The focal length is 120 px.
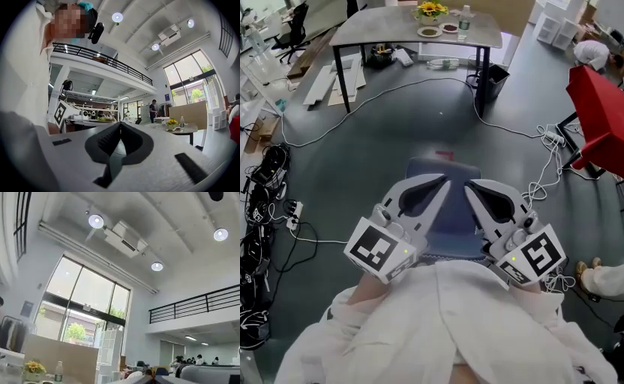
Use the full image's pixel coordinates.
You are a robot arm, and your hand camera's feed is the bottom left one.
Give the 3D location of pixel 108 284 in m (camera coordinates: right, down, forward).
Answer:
(-0.531, -0.155, 5.901)

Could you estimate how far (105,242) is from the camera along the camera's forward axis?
5941 mm

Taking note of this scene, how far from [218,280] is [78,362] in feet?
16.986

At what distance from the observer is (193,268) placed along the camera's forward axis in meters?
5.041

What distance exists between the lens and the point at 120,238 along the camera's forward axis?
4755 millimetres

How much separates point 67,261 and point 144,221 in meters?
3.572

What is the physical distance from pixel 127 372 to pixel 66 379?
3292mm

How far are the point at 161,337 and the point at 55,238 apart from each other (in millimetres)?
6752

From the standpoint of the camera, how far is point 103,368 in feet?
10.562

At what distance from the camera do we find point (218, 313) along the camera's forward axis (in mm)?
3073

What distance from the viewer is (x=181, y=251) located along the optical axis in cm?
548.0

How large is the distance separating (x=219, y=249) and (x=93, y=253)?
18.349 ft

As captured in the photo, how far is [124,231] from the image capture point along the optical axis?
4.541 metres

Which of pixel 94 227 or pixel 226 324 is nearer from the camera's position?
pixel 226 324

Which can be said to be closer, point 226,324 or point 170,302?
point 226,324

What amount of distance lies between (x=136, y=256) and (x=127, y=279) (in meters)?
1.296

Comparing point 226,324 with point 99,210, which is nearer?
point 226,324

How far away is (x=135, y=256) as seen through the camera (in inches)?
245.71

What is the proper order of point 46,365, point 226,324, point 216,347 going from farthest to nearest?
1. point 216,347
2. point 226,324
3. point 46,365

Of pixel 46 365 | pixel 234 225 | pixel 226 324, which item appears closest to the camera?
pixel 46 365

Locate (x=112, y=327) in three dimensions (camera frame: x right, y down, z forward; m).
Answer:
(-0.356, 1.711, 5.099)

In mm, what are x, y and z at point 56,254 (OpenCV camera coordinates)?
(-2479, -1343, 4709)

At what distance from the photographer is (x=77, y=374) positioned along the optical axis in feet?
4.587
